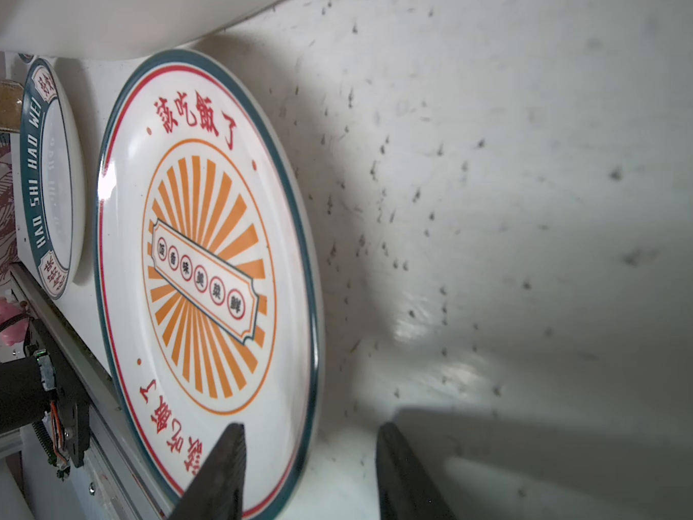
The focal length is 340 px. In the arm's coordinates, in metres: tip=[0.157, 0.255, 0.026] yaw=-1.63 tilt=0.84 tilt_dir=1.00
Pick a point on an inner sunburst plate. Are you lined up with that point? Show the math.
Inner sunburst plate: pixel (205, 260)
Where the gripper would land if it went straight down: (311, 440)
Offset right in the image ~ -0.071 m
Offset up in the image ~ 0.039 m
Image right, in the arm's axes = (cos(yaw), sin(yaw)) = (cos(-1.63), sin(-1.63)) = (-0.059, -0.998)
Image up, in the arm's axes = (-sin(yaw), cos(yaw)) = (0.998, -0.059)
Move = offset right * image right + offset up * image up = -0.071 * (-0.059, -0.998) + 0.039 * (0.998, -0.059) = (0.043, 0.069) m
Target = tip + move = (0.157, 0.255) + (0.043, 0.069) = (0.200, 0.324) m
Distance to move = sqrt(0.043**2 + 0.069**2) = 0.081 m
Lined up (within 0.02 m)? 0.081 >= 0.02, so no
